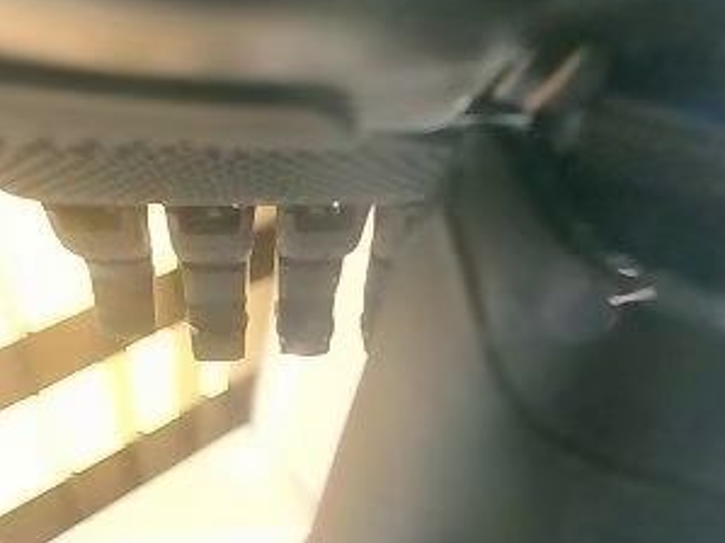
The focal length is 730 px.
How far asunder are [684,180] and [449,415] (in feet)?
0.081

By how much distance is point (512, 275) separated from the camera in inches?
2.40

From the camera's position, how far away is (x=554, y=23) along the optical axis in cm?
5.6

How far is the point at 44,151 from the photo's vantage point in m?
0.063

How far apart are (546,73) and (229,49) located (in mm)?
23

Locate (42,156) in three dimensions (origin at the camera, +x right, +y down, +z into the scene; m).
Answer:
(-0.027, -0.010, 0.064)

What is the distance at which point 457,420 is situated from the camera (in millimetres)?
62

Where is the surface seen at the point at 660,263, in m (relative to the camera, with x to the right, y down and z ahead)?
(0.022, 0.000, 0.057)

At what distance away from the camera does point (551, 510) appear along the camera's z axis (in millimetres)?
63

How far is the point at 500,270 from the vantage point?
0.061 m

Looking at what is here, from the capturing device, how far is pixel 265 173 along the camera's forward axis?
0.068m

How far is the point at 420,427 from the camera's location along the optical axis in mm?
64

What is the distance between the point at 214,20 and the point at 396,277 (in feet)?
0.086

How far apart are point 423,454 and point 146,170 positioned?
0.035m

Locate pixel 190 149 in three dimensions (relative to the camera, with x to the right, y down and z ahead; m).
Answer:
(-0.014, -0.010, 0.062)

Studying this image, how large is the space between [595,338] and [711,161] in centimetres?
1.5

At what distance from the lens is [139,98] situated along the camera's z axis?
5.4cm
